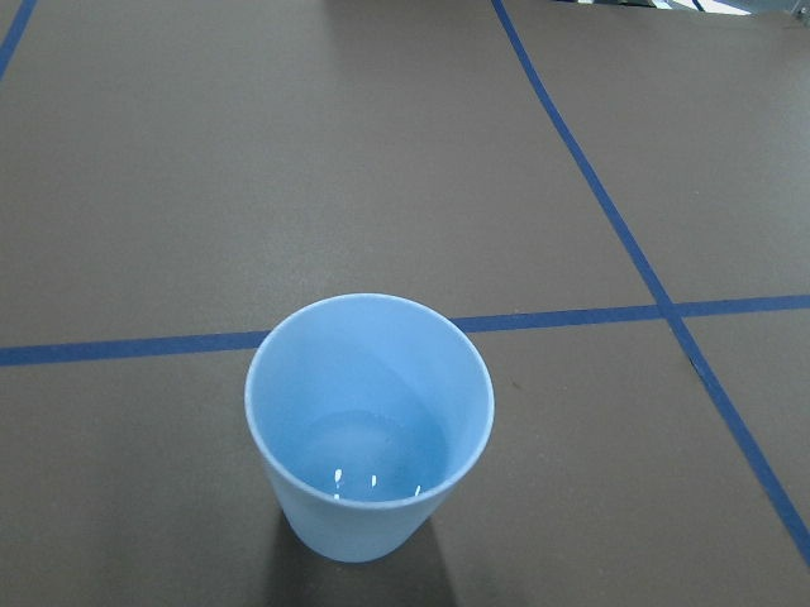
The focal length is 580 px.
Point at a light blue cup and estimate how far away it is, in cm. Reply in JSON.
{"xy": [370, 404], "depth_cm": 24.5}
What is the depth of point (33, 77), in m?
0.40
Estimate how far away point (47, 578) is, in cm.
20.8
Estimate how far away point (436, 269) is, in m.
0.33
